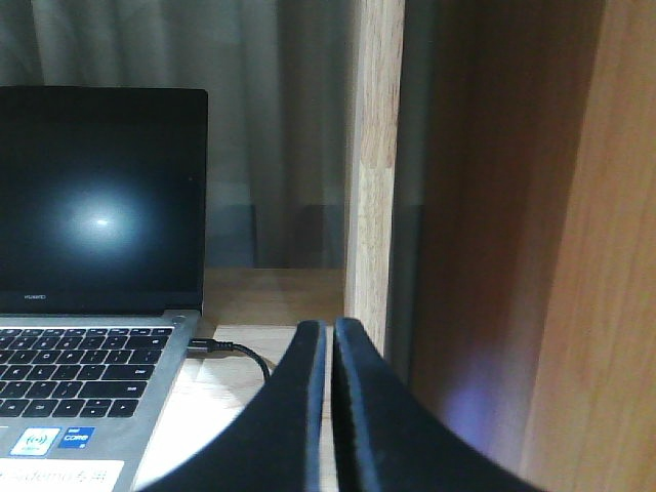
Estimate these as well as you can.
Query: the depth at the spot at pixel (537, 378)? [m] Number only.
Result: 0.397
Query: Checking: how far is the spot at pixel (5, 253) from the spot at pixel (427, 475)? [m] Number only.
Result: 0.530
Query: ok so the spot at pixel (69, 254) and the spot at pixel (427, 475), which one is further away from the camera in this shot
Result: spot at pixel (69, 254)
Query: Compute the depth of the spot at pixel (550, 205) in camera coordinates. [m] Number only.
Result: 0.391
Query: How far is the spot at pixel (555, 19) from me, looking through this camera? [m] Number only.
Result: 0.382
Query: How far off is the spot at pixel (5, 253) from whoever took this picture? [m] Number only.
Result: 0.485
